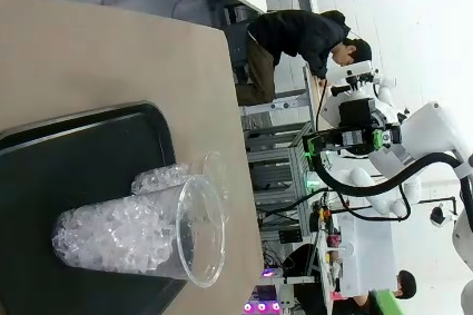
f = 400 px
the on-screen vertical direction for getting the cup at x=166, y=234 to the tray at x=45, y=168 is up
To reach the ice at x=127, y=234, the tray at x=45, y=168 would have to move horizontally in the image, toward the right.
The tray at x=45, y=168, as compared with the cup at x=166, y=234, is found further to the left in the image.
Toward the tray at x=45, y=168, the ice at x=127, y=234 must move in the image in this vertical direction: up.
